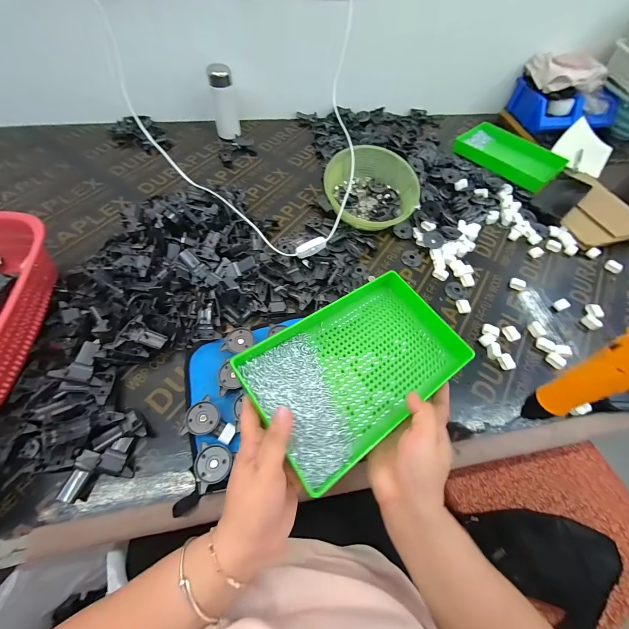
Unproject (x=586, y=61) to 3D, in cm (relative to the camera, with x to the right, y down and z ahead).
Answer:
(73.8, -68.7, 78.4)

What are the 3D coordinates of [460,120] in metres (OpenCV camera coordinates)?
(0.464, -0.616, 0.916)

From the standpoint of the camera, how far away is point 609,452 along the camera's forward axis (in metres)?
1.247

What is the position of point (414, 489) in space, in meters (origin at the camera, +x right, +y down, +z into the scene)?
(0.084, 0.148, 0.244)

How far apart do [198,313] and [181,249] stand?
13.7 centimetres

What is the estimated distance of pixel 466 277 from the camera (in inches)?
21.84

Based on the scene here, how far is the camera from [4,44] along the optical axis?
766 mm

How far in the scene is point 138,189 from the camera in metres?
0.643

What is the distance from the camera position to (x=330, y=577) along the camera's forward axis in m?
0.282

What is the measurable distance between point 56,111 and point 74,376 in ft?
3.446

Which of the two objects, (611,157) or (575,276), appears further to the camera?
(611,157)

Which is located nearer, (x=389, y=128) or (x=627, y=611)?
(x=627, y=611)

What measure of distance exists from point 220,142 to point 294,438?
77.0 cm

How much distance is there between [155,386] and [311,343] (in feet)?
0.851

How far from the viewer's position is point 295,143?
787 mm

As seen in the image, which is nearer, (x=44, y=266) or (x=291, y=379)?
(x=291, y=379)

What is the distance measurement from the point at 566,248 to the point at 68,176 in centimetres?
111.9

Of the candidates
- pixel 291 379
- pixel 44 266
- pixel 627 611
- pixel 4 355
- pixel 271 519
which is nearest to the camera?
pixel 271 519

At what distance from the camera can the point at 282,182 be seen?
69.1 centimetres

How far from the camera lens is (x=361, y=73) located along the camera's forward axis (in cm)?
150.6

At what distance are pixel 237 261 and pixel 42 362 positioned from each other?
0.324m

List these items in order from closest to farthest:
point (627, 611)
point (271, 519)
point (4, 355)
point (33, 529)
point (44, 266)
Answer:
point (271, 519), point (33, 529), point (4, 355), point (44, 266), point (627, 611)

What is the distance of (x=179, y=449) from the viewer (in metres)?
0.387
